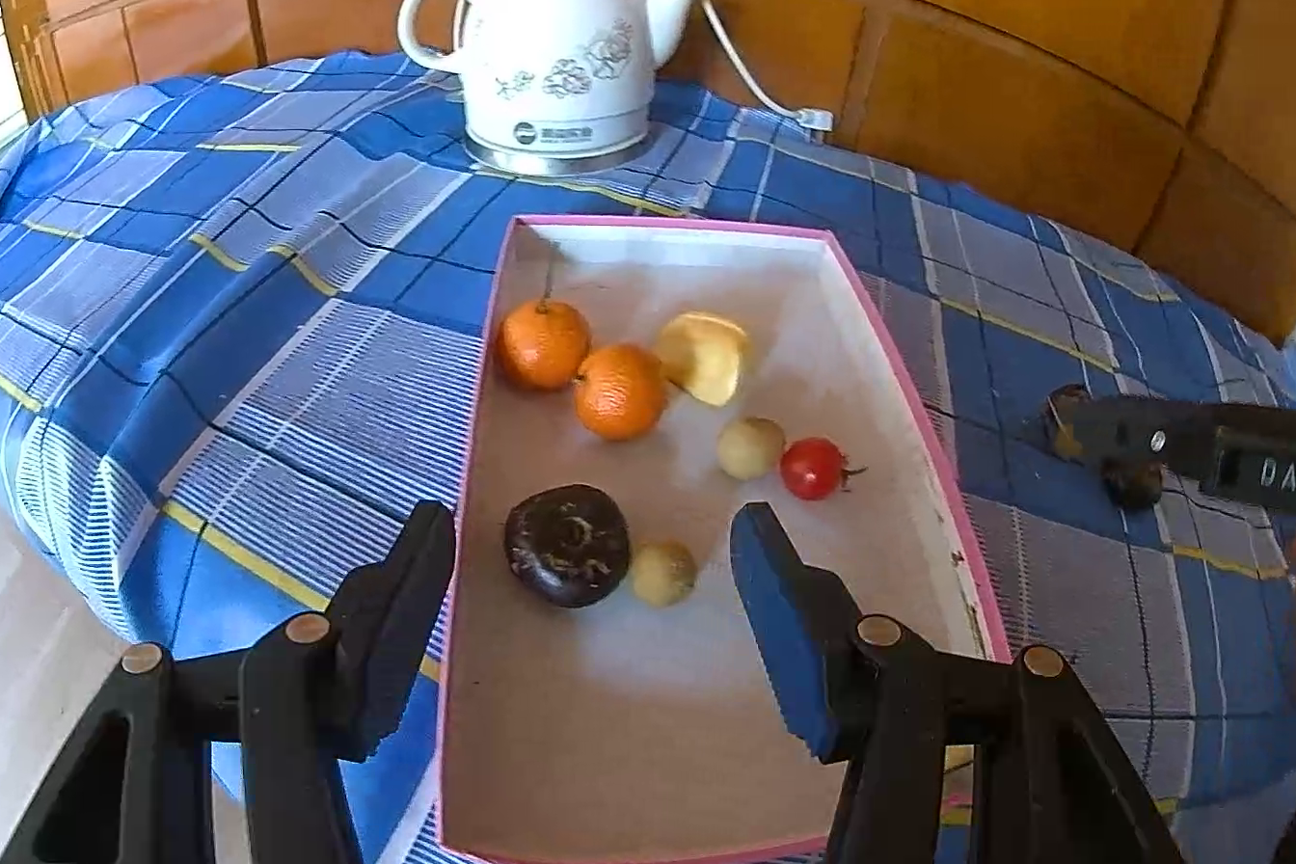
If a card slides sideways across the lens and the white ceramic kettle is still visible after the small red fruit @ [811, 468] is hidden, which side did the card come from, right or left? right
Using a depth slice that isolates whichever of the small red fruit @ [811, 468] and the white ceramic kettle is nearer, would the slice contain the white ceramic kettle? no
If the arm must approach the dark round fruit @ [566, 544] from the side without crossing over the small red fruit @ [811, 468] in the image, should it come from the right or left? left
